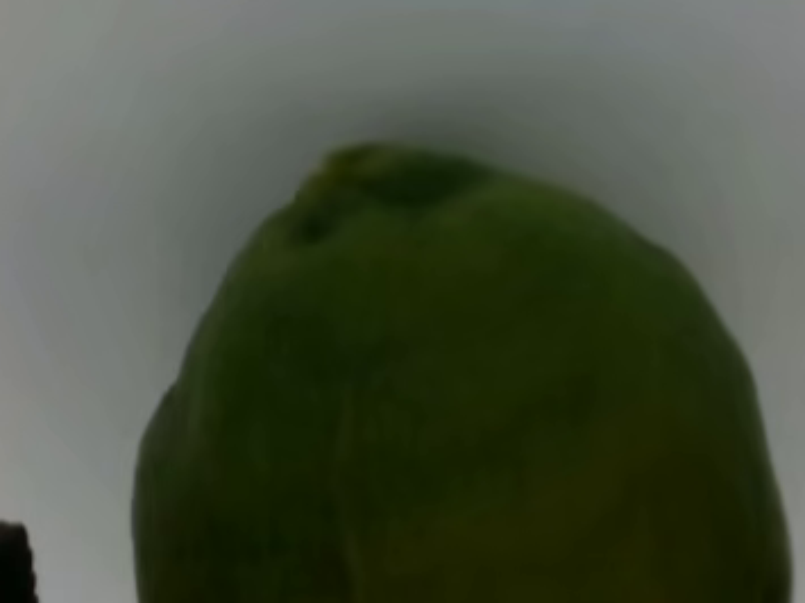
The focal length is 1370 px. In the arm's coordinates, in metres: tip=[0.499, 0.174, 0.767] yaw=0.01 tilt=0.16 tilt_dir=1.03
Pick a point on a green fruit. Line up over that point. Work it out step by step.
Green fruit: pixel (456, 504)
Spot straight below the gripper: (494, 553)
Error right in the image ≈ -0.004 m
Error up in the image ≈ 0.012 m
Image right, in the arm's axes = (cos(yaw), sin(yaw)) = (cos(0.01), sin(0.01)) = (1.000, 0.010)
Image up, in the arm's axes = (-sin(yaw), cos(yaw)) = (-0.010, 1.000)
Move = error right × image right + error up × image up = -0.004 × (1.000, 0.010) + 0.012 × (-0.010, 1.000) = (-0.004, 0.012) m
Goal = tip + move = (0.499, 0.174) + (-0.004, 0.012) = (0.495, 0.186) m
Length of the move = √((-0.004)² + 0.012²) = 0.013 m
Already lined up (within 0.02 m)? 0.013 < 0.02, so yes
